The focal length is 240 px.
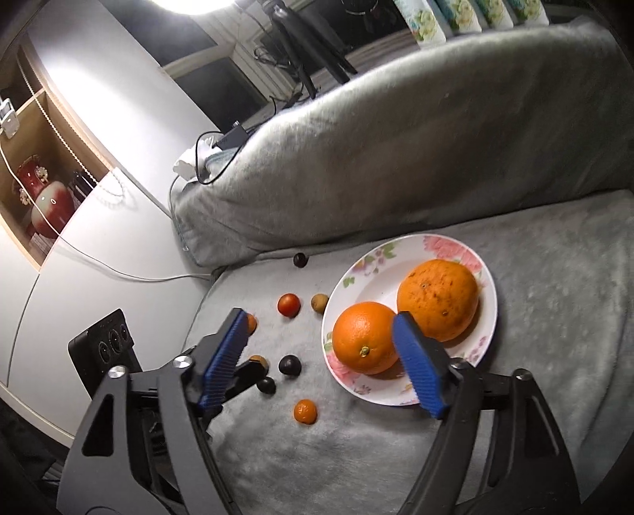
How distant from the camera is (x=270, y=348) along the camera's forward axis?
326 millimetres

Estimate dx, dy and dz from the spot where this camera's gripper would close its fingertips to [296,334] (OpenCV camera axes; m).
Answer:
(-0.031, 0.078, 0.187)

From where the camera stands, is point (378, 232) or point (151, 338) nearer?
point (378, 232)

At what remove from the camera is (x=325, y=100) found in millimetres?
222

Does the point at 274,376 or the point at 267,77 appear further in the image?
the point at 267,77

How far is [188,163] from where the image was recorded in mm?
374

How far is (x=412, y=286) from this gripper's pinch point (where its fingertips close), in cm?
10.0

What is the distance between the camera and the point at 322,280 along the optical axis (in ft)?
1.157

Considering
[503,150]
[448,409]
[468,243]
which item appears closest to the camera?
[448,409]

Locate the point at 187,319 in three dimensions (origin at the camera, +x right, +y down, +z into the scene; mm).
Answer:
(-318, 170, 514)

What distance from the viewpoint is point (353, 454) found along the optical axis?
16.6 centimetres

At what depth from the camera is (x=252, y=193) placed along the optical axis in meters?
0.327

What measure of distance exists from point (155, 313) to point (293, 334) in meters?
0.364

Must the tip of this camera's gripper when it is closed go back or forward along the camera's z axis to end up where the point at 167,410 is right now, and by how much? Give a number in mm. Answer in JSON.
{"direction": "back", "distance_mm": 83}

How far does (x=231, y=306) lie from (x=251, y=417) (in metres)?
0.241

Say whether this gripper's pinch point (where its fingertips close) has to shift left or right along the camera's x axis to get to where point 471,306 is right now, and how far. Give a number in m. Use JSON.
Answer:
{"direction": "right", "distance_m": 0.120}

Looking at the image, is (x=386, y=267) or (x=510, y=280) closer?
(x=510, y=280)

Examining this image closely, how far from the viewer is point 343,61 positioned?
290mm

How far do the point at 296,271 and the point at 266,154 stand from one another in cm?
19.8

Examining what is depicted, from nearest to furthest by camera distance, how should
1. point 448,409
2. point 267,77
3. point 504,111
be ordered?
point 448,409, point 504,111, point 267,77

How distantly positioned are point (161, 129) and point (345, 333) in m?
0.663

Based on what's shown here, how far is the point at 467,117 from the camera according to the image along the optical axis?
16.8 centimetres

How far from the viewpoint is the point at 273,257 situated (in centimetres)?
47.4

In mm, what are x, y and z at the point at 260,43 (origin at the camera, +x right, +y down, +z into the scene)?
(-250, -885, 745)

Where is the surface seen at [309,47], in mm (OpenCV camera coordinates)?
(-12, -275, 247)

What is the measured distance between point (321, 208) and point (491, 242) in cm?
21.2

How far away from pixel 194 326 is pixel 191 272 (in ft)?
0.445
